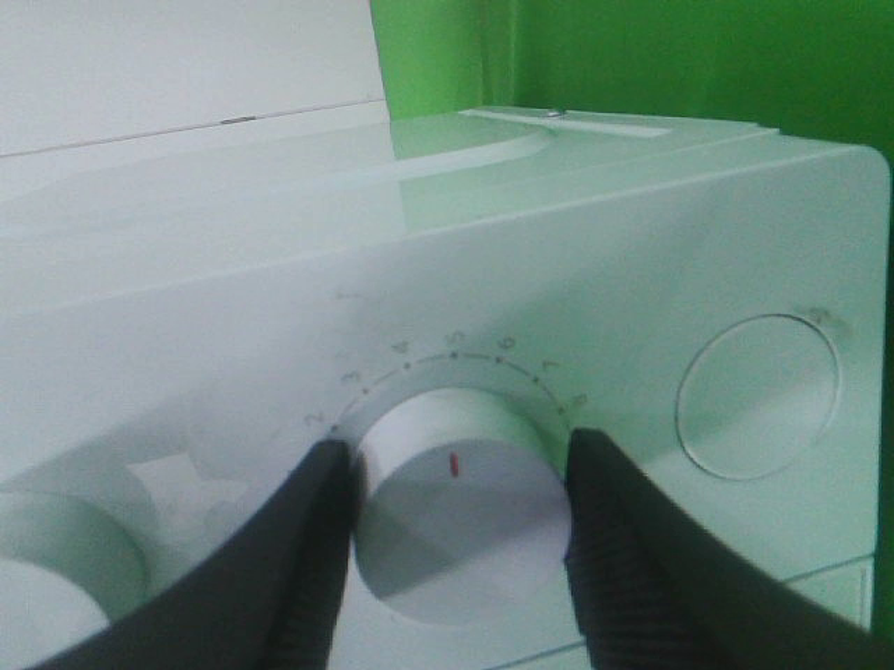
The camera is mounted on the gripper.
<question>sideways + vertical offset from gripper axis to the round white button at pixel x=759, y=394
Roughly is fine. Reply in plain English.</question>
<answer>The end effector points straight at the round white button at pixel x=759, y=394 after shifting 60 millimetres right and 9 millimetres up.</answer>
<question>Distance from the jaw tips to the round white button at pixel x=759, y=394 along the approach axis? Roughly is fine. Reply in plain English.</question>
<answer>The forward offset of the round white button at pixel x=759, y=394 from the gripper's fingertips along the tool axis is 18 millimetres.</answer>
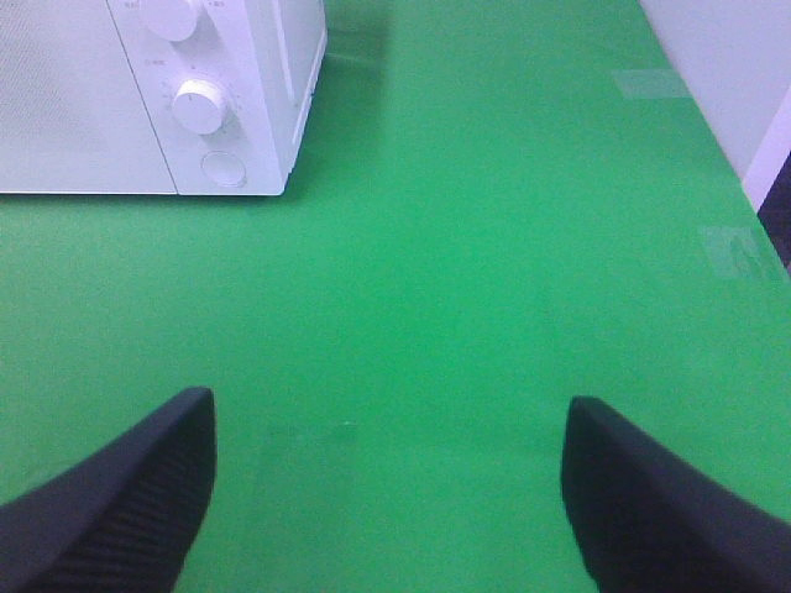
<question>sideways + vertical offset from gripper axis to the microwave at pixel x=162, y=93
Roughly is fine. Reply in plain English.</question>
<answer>The end effector points straight at the microwave at pixel x=162, y=93 after shifting 161 millimetres left and 33 millimetres up.</answer>
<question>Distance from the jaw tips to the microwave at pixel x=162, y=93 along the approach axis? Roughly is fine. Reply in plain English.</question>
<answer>The forward offset of the microwave at pixel x=162, y=93 from the gripper's fingertips along the tool axis is 370 millimetres.</answer>
